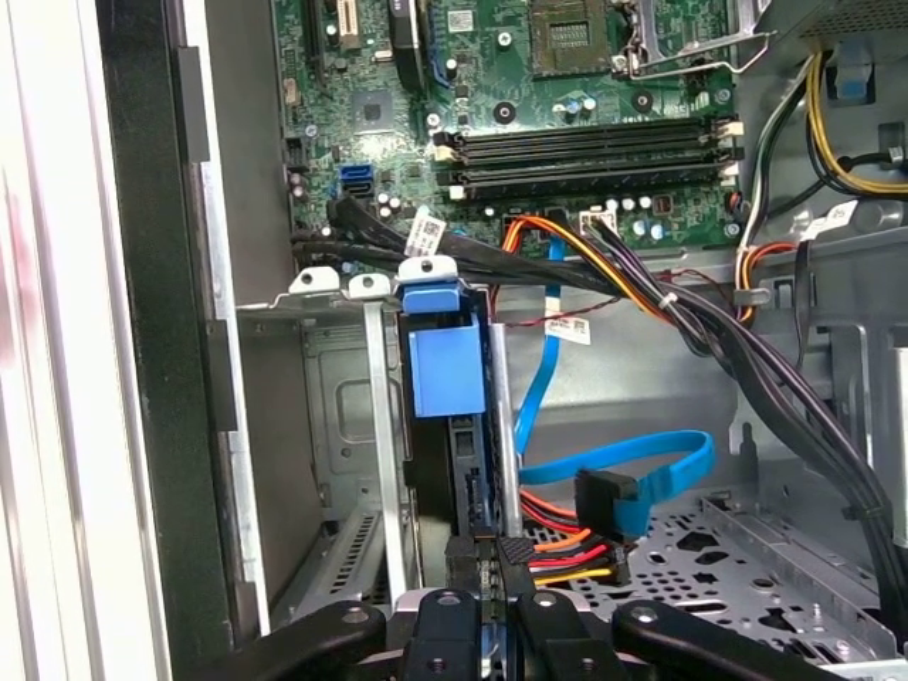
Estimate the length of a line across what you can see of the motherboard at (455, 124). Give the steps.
True size ~ 24.0 cm
Opposite edges: (283, 124), (738, 124)
Size in the image = 738 - 283 = 455 px
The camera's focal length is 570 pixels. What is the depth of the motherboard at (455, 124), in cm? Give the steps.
Depth = focal length * true size / size in the image = 570 * 24.0 / 455 = 30.1 cm
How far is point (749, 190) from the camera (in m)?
0.31
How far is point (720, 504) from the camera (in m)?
0.32
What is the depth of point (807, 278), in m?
0.24
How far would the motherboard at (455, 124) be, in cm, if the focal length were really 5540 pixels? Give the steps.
Depth = focal length * true size / size in the image = 5540 * 24.0 / 455 = 292.2 cm
